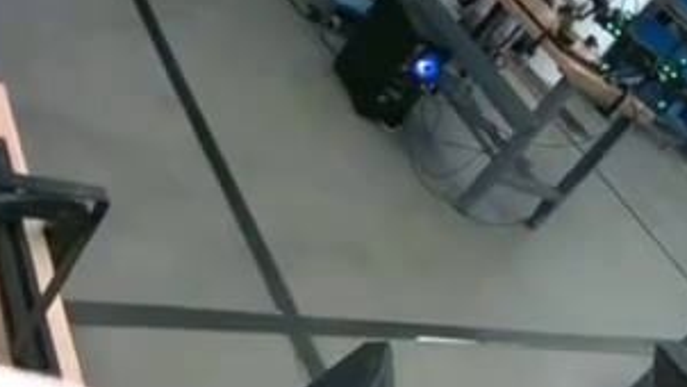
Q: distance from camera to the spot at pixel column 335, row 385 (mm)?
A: ~87 millimeters
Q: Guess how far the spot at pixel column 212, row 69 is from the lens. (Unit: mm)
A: ~3132 millimeters
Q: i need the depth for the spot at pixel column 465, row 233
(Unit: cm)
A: ~326.3 centimeters
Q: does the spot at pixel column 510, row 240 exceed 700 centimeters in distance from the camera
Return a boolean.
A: false
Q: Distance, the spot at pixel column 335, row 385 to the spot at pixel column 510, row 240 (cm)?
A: ~350.3 centimeters
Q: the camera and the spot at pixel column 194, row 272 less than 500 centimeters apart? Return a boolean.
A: true
